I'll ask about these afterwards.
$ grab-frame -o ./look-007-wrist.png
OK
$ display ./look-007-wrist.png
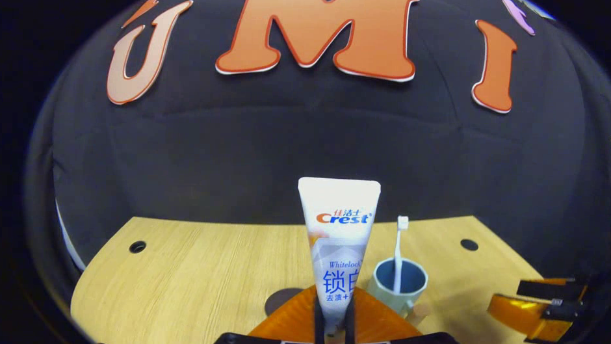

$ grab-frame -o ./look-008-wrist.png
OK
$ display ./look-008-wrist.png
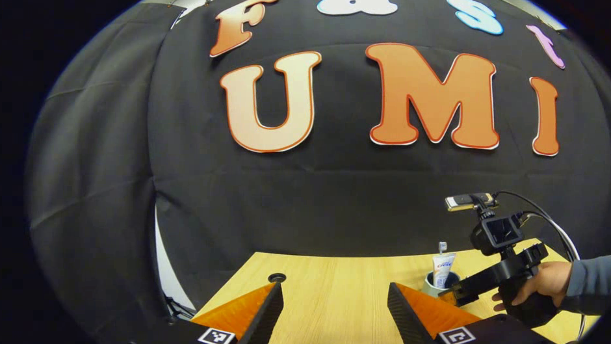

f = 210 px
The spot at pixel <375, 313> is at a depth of 34.2 centimetres.
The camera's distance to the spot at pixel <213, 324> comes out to 7.3 centimetres.
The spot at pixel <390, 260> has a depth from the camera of 57.8 centimetres.
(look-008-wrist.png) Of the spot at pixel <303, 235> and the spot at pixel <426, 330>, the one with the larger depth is the spot at pixel <303, 235>.
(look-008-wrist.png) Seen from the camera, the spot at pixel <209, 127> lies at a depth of 62.8 centimetres.
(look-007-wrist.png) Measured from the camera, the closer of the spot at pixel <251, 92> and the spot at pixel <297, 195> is the spot at pixel <251, 92>.
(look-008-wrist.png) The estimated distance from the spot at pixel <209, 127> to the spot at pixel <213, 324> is 66.9 centimetres.
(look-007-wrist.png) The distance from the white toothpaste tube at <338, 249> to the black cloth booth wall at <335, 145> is 35.8 centimetres.
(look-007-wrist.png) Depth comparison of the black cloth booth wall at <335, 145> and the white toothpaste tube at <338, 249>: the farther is the black cloth booth wall.
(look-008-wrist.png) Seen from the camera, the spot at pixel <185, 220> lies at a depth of 75.1 centimetres.
